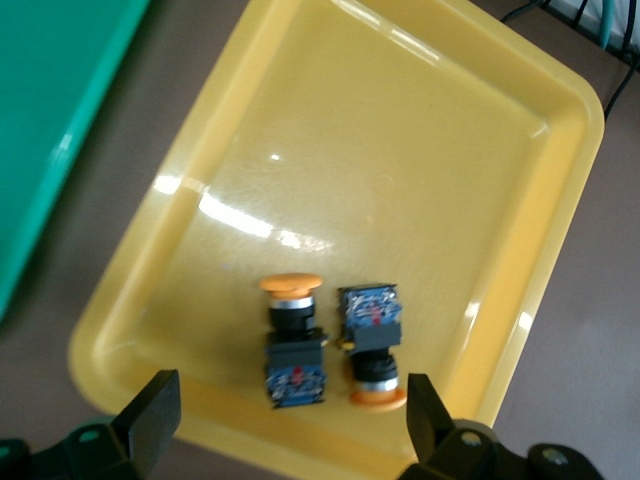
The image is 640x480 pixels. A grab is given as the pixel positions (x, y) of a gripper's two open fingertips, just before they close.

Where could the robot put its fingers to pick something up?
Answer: [[252, 316], [324, 309]]

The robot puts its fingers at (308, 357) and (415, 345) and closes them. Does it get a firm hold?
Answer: No

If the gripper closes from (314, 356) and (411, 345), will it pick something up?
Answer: No

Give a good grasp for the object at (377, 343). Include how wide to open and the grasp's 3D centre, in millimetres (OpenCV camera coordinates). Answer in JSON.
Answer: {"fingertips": [[327, 352], [397, 350]], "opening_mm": 51, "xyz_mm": [28, 75, 266]}

